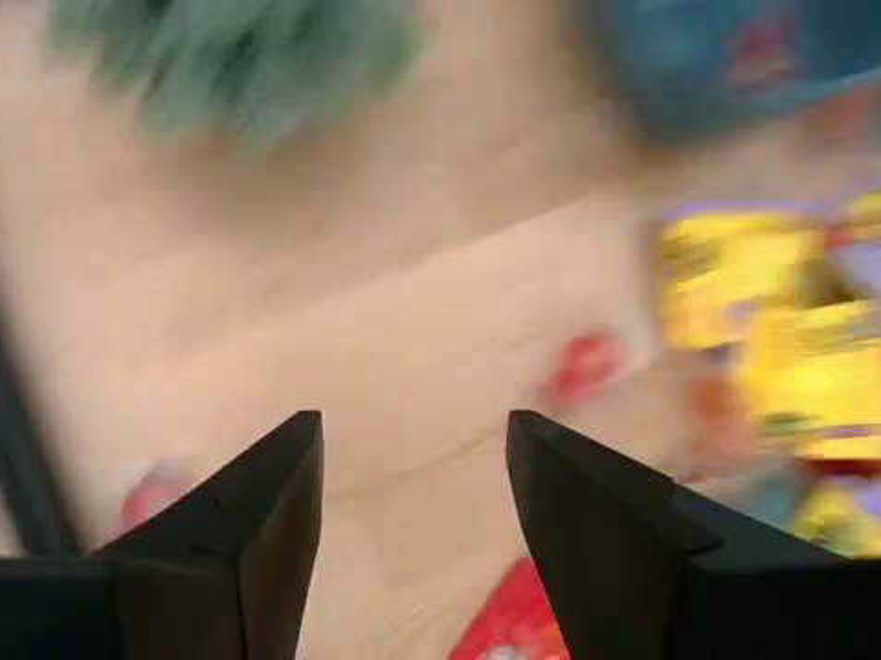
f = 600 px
Question: What left-right shift would put the TCP in line with the candy near (795, 349) in centimetres? Reply in plain English.
Answer: The off-center distance of the candy near (795, 349) from the gripper centerline is 20.6 cm right.

Question: sideways move needed to align with the green plant near (248, 66) in centimetres? Reply in plain English.
Answer: The left/right displacement of the green plant near (248, 66) relative to the tool tip is 5.9 cm left.

Question: What's the approach-axis offset to the green plant near (248, 66) from the fingertips in centimetres? Reply in plain English.
Answer: The fingertips would come level with the green plant near (248, 66) after a forward move of 18.6 cm.

Question: Please tell me the depth of the candy near (795, 349) as seen from the camera. Report lengths in centimetres. Reply in plain English.
Answer: The candy near (795, 349) lies at roughly 29.3 cm from the camera.

